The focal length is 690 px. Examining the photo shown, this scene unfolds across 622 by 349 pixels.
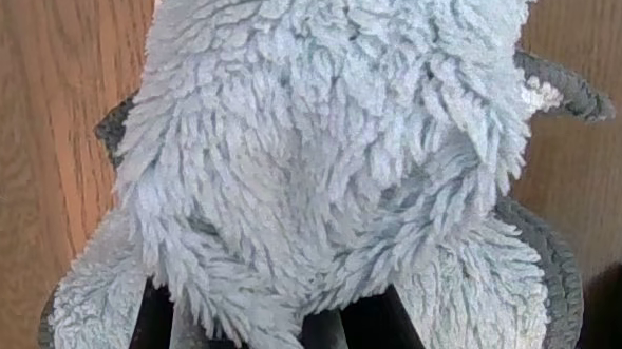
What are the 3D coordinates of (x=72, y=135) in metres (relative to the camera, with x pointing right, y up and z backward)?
(-0.169, 0.028, -0.469)

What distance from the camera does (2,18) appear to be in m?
0.423

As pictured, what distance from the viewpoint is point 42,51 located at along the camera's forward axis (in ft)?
1.437

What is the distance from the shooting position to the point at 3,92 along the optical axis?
44.6 cm

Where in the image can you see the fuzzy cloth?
[341,84]

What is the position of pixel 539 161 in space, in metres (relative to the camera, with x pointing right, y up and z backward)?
(0.160, 0.008, -0.533)

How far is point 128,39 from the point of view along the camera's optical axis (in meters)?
0.446

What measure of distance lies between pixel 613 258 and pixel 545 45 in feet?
0.633

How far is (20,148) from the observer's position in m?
0.465

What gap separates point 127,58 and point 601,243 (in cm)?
38.5

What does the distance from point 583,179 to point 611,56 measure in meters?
0.093

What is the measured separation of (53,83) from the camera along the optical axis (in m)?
0.449

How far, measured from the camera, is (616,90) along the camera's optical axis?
513 mm

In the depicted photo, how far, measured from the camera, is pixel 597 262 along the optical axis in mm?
581
